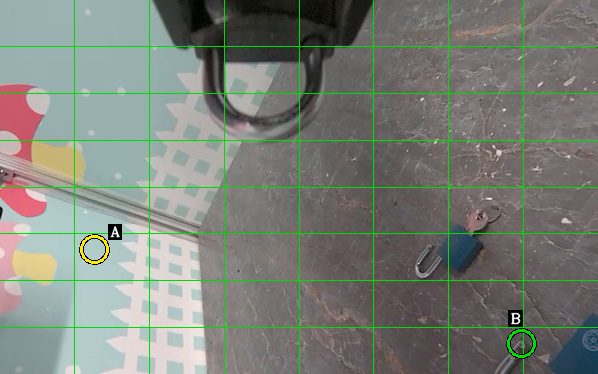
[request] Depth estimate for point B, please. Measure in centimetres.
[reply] 23.6 cm
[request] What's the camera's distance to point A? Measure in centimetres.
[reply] 74.9 cm
